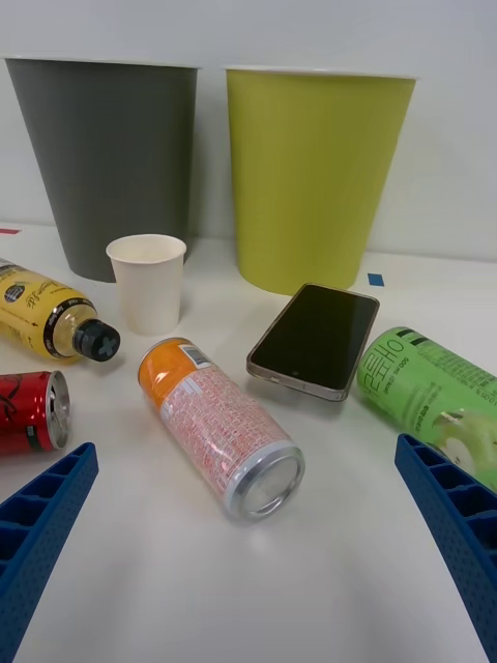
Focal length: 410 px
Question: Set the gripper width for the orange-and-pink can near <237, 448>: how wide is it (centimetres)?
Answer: Probably around 5.3 centimetres.

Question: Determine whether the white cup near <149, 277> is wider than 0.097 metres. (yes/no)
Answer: no

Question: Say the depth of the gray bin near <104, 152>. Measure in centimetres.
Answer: The camera is 40.7 centimetres from the gray bin near <104, 152>.

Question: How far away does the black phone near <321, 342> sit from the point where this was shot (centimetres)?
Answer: The depth is 33.1 centimetres.

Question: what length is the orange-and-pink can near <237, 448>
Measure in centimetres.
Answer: I make the orange-and-pink can near <237, 448> about 13.9 centimetres.

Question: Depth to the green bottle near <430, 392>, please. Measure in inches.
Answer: I'd estimate 10.4 inches.

